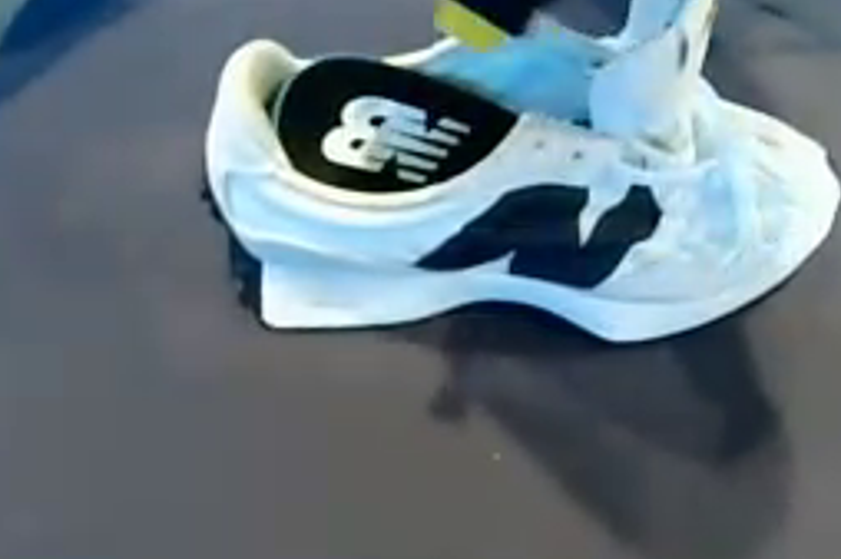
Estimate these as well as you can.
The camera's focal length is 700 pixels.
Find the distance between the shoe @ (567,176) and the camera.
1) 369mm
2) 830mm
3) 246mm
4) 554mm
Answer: 3
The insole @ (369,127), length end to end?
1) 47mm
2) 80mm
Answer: 2
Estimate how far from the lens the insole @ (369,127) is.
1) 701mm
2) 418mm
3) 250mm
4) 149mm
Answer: 3
